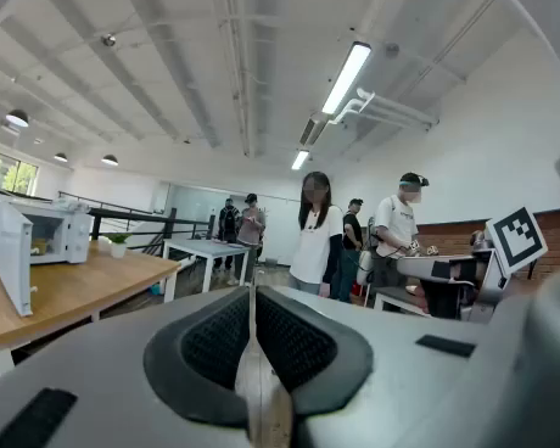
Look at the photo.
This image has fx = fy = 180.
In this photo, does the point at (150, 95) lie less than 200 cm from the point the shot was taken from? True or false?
false

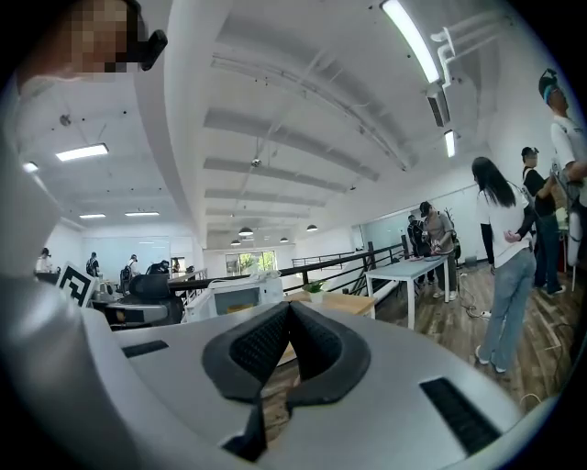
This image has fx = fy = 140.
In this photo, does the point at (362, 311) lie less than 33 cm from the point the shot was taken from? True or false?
false

